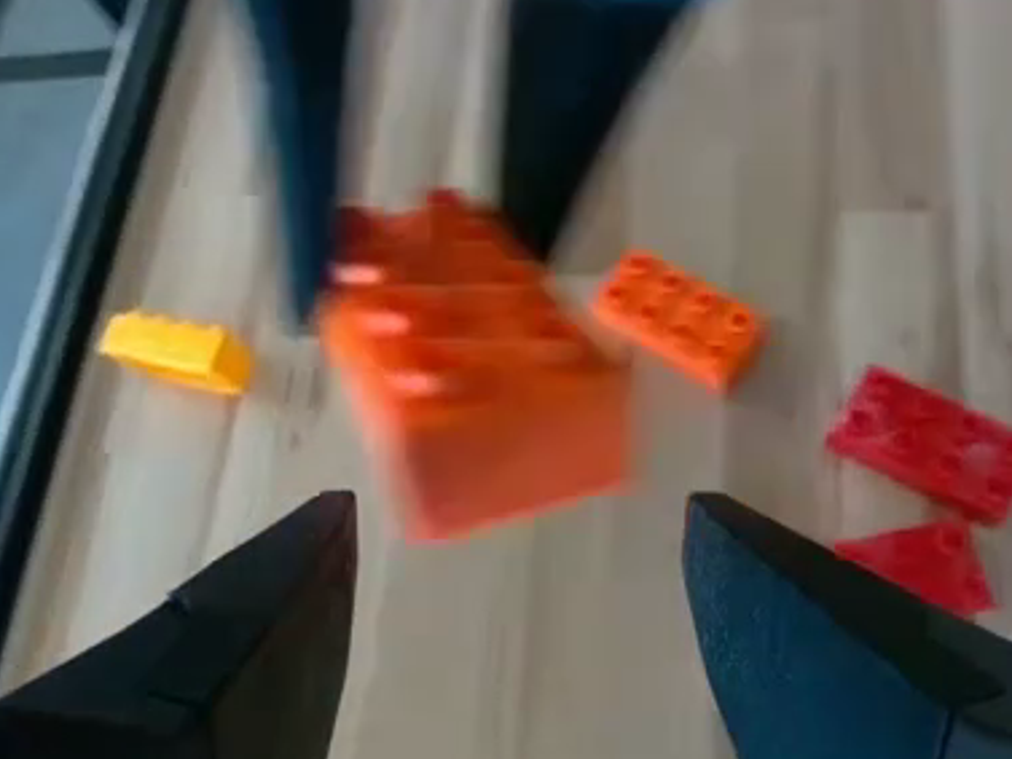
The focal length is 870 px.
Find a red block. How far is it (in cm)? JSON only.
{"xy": [922, 556], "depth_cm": 29.6}
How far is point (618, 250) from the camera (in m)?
0.391
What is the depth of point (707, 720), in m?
0.317
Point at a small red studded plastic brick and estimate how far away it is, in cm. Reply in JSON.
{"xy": [940, 446], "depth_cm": 30.6}
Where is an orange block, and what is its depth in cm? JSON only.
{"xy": [659, 307], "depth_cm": 35.3}
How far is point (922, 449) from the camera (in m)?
0.308
